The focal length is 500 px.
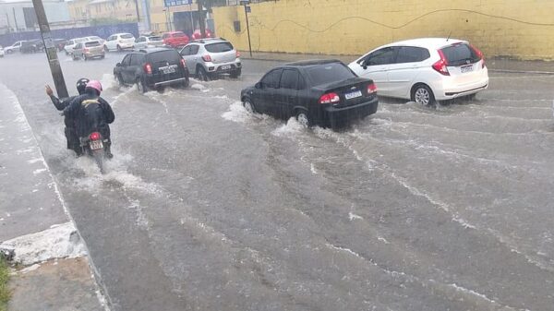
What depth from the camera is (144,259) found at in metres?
5.54

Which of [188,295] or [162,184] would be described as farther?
[162,184]

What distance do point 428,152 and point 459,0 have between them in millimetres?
11681

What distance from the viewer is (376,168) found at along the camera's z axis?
785 cm

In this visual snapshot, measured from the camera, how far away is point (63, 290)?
440 centimetres

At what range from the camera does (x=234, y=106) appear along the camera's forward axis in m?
13.5

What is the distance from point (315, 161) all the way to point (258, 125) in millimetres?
3183

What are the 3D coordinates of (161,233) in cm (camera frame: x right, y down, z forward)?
(-142, 96, 616)

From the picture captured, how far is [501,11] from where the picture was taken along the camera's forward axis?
54.6 ft

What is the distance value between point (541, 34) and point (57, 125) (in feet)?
48.3

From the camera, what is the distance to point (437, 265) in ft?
15.9

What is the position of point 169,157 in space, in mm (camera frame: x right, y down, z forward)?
(-2065, 35, 9641)

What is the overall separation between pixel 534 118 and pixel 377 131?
3098 mm

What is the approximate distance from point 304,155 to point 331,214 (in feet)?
8.75

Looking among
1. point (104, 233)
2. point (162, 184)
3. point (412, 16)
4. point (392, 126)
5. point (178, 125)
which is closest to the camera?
point (104, 233)

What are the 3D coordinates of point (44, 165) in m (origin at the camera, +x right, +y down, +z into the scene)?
(-3.96, 0.17, 8.56)

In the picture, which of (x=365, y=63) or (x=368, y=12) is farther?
(x=368, y=12)

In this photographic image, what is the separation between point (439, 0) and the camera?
18.5m

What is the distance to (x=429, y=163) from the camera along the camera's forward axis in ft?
25.5

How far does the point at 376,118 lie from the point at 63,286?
7.83 meters

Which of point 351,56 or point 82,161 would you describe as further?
point 351,56

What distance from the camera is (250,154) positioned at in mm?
9242

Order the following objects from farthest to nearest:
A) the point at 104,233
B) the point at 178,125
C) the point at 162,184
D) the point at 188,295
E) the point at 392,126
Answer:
the point at 178,125 > the point at 392,126 > the point at 162,184 > the point at 104,233 > the point at 188,295
